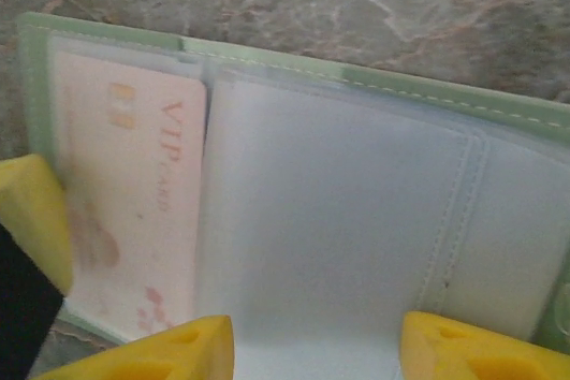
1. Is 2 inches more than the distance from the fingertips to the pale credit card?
no
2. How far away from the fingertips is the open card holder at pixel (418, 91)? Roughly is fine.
2 inches
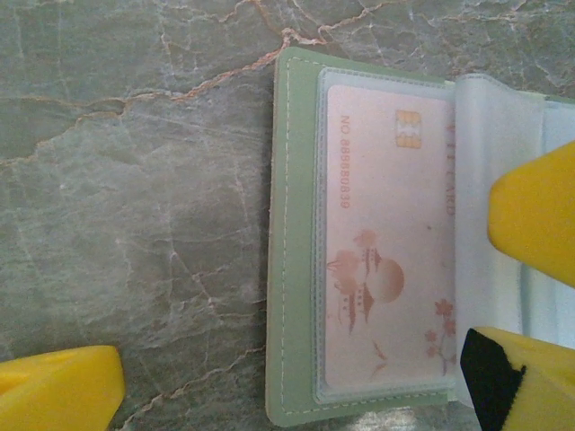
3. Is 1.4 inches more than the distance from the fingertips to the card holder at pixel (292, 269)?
yes
